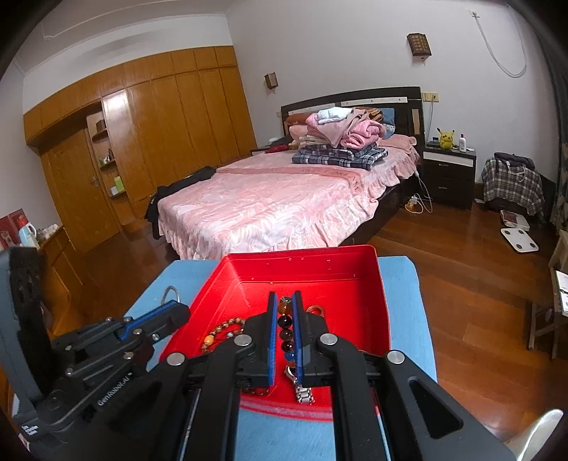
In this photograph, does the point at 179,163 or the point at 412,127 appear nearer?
the point at 412,127

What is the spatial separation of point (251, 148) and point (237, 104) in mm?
833

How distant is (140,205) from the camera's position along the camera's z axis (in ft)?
8.430

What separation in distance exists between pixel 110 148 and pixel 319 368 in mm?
3428

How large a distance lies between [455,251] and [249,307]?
1.265 m

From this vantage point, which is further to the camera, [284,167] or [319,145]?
[284,167]

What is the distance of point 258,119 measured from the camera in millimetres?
3207

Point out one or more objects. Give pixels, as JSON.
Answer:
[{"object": "multicoloured beaded bracelet", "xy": [285, 325]}, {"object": "metal link band", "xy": [302, 392]}, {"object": "brown beaded bracelet", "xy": [224, 330]}]

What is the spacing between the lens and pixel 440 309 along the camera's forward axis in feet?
2.446

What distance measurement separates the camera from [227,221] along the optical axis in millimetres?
783

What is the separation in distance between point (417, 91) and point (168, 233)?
2476 millimetres

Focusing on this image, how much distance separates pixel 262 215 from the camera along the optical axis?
790 mm

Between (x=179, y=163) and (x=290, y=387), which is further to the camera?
(x=179, y=163)

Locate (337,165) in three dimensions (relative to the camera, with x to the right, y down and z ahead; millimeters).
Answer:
(320, -461, 1228)

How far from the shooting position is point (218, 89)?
2.760 meters

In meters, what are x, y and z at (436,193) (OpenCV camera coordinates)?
(1.280, -0.408, 1.470)

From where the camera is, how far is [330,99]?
6.961ft

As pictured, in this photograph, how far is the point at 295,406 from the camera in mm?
143
